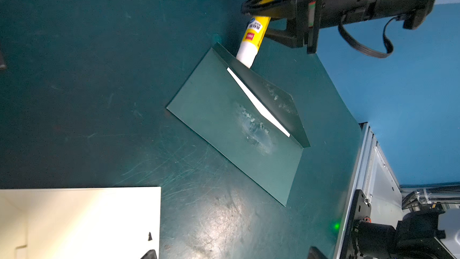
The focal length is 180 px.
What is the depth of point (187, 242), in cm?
19.2
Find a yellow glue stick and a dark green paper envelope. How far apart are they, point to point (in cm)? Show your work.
Yellow glue stick: pixel (258, 25), depth: about 23.8 cm
Dark green paper envelope: pixel (211, 104), depth: about 23.3 cm
Offset in the image plane: about 11.7 cm
Depth offset = 23.8 - 23.3 = 0.5 cm
Total distance = sqrt(offset in the image plane^2 + depth offset^2) = sqrt(11.7^2 + 0.5^2) = 11.7 cm
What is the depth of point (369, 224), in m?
0.377
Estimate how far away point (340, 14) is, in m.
0.205
